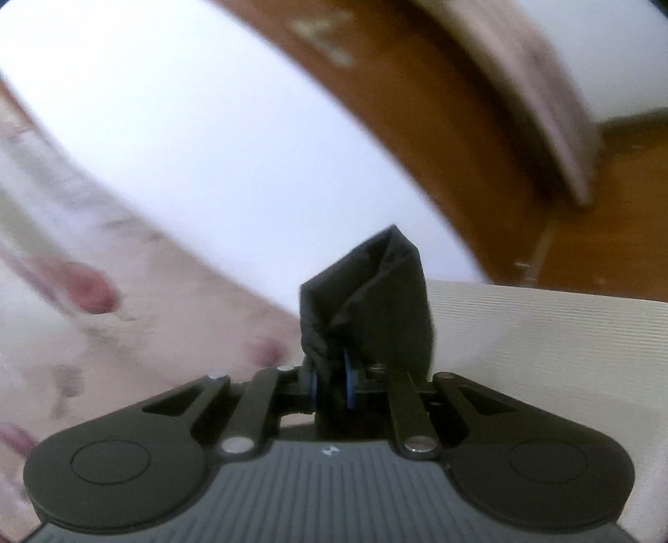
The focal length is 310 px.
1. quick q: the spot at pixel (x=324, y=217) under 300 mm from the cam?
No.
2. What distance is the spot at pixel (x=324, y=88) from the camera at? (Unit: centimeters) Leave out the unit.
59.5
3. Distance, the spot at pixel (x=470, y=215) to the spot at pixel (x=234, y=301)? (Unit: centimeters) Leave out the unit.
61.9
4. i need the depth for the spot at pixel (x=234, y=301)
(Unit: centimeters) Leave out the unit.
51.8
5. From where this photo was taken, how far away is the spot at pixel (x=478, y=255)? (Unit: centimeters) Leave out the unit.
77.0
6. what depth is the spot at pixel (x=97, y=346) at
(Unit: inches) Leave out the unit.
17.3
